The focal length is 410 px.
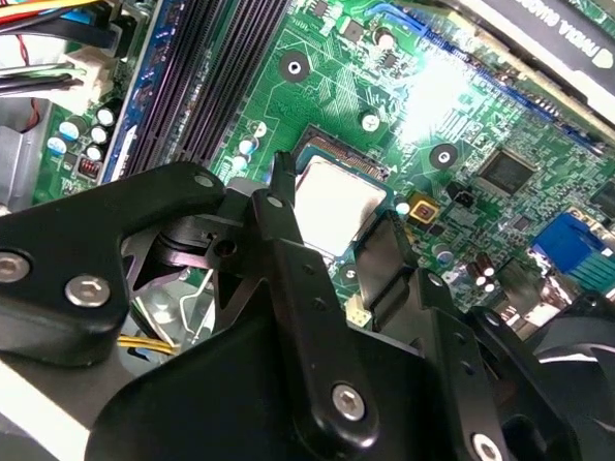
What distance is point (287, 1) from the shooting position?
0.486 ft

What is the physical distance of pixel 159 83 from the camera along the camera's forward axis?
0.516 ft

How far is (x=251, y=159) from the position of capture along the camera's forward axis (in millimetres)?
182

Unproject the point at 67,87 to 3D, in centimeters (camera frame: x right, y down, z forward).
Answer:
(-8.2, -4.9, 13.8)

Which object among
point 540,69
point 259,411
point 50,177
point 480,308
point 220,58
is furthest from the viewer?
point 50,177

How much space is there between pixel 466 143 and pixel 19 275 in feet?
0.55

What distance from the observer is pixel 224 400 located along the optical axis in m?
0.06

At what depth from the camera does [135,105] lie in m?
0.14

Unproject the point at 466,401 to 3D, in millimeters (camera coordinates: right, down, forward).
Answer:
(30, 32, 77)

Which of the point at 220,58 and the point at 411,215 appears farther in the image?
the point at 411,215

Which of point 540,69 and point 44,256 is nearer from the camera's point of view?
point 44,256

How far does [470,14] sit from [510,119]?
0.312 feet

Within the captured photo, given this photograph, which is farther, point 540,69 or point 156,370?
point 540,69

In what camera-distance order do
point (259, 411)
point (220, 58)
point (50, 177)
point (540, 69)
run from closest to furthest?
1. point (259, 411)
2. point (540, 69)
3. point (220, 58)
4. point (50, 177)

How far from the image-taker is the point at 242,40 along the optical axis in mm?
154

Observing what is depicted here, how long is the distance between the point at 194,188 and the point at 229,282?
0.03 meters

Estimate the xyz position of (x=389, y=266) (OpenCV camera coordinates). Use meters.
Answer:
(0.027, 0.012, 0.135)

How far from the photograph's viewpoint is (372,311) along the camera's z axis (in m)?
0.14

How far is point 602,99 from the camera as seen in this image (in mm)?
97

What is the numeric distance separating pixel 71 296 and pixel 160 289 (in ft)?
0.59

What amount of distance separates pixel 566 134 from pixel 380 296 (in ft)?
0.38

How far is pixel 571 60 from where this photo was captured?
3.66 inches

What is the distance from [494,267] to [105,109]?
0.20 metres
